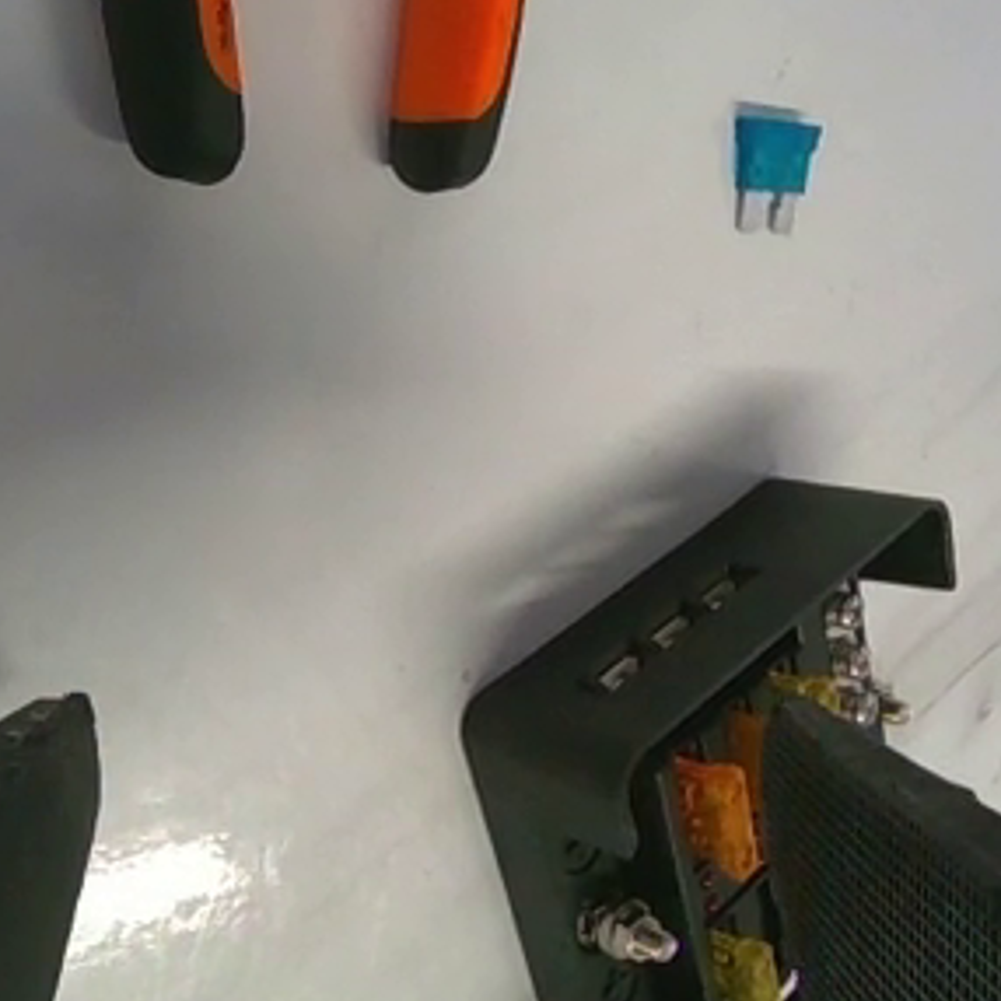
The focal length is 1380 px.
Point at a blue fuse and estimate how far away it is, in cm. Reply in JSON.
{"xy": [782, 141], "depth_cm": 23.6}
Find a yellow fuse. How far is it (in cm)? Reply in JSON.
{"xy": [750, 981], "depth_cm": 22.2}
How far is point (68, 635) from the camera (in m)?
0.165
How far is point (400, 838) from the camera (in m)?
0.209
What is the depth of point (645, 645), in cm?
21.5
